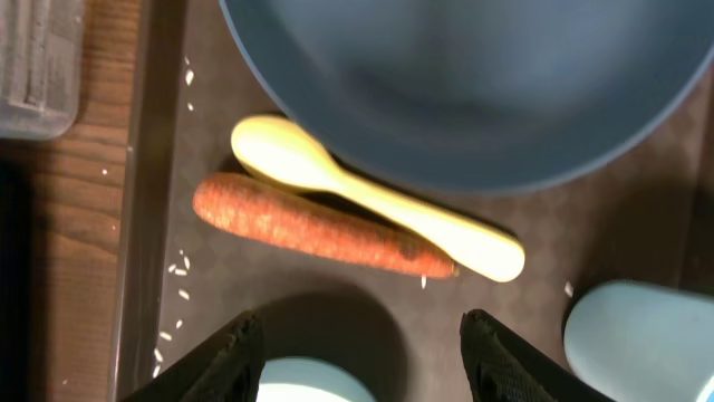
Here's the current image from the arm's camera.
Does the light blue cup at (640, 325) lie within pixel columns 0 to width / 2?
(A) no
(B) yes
A
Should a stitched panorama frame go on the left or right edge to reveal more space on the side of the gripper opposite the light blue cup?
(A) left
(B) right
A
